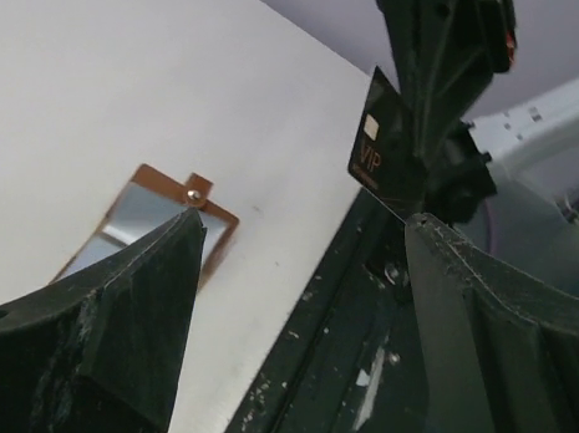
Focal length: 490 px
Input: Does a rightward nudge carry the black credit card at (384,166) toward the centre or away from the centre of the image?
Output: Away from the centre
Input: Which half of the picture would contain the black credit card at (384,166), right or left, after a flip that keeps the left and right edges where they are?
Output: Right
